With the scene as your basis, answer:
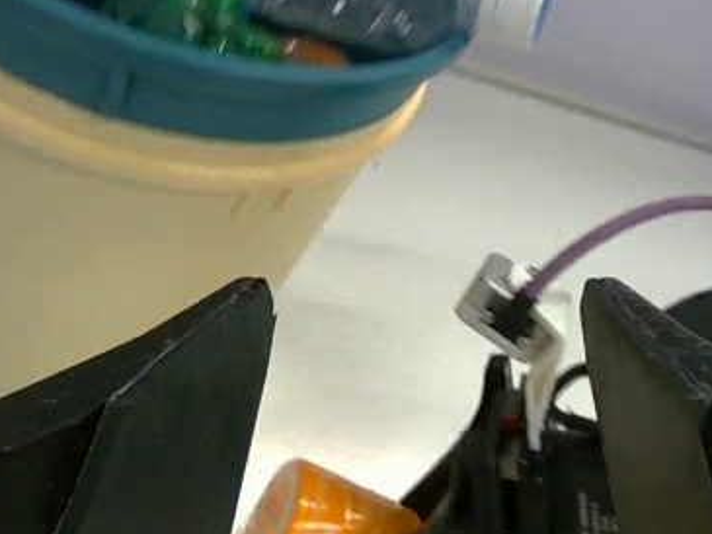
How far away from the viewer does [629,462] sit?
0.112 meters

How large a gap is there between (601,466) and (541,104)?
1.774ft

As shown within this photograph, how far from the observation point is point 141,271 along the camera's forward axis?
309 mm

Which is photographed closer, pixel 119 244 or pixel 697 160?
pixel 119 244

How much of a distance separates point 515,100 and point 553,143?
0.062 meters

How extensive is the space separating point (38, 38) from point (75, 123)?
1.20 inches

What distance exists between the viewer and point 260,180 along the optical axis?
269 mm

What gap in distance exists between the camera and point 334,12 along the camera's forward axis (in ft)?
0.926

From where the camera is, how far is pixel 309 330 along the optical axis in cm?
52.4

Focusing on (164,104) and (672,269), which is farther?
(672,269)

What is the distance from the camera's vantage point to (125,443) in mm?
90

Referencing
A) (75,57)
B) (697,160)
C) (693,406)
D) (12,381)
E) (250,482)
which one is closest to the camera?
(693,406)

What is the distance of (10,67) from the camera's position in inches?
8.82

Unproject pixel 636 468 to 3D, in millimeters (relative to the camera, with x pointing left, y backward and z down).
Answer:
(-40, -108, 29)

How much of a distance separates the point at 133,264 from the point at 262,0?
111 millimetres

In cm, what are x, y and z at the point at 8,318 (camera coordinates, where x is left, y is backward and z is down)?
(14.5, -34.4, 2.1)

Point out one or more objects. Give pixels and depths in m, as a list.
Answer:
- white cap [515, 0]: 0.254 m

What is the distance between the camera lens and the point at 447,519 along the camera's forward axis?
32.7 cm
